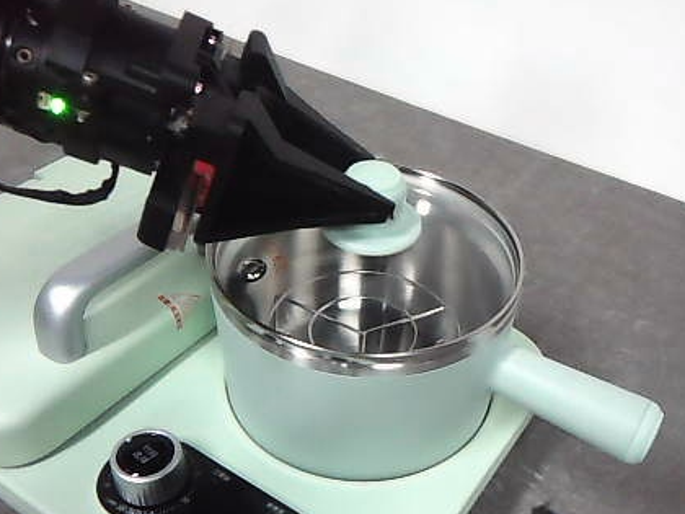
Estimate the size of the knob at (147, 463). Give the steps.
Physical size ≈ 3.7 cm
Edge pixels: (138, 431), (160, 504)
Size in pixels = √((160 − 138)² + (504 − 431)²) = 76 px
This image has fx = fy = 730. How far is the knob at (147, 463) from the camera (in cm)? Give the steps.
Depth = focal length × physical size ÷ size in pixels = 730 × 3.7 ÷ 76 = 35.5 cm
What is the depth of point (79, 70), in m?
0.266
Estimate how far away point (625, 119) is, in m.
0.694
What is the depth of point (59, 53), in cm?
26.3
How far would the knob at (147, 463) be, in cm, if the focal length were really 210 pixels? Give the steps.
Depth = focal length × physical size ÷ size in pixels = 210 × 3.7 ÷ 76 = 10.2 cm
